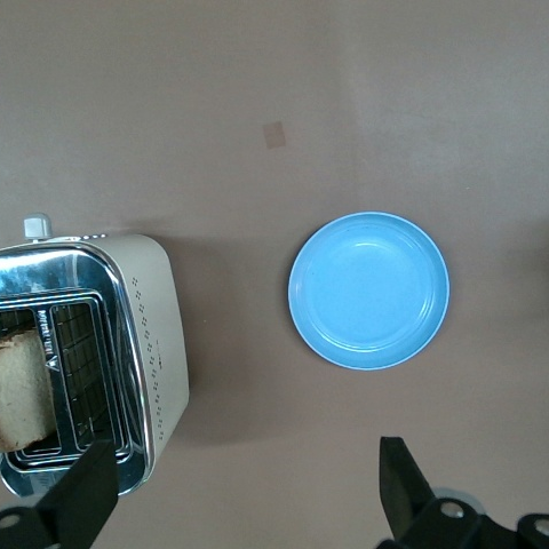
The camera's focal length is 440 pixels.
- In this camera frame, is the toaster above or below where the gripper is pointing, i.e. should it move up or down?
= up
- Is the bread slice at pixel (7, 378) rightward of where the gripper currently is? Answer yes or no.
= No
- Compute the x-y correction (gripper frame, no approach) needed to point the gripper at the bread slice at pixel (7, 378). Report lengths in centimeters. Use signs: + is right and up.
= -22.3, -4.1
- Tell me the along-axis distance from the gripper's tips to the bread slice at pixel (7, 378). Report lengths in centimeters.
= 20.9
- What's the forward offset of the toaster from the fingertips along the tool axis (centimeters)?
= 22.7
